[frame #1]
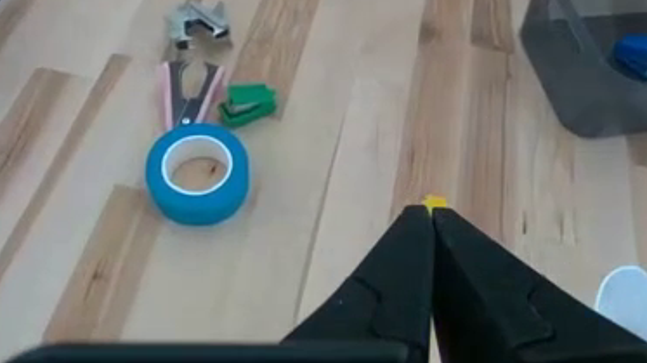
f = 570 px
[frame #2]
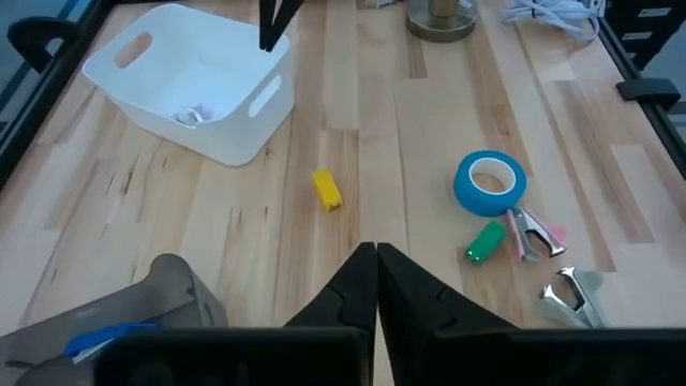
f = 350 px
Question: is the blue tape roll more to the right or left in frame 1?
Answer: Left.

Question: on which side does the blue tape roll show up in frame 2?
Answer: Right.

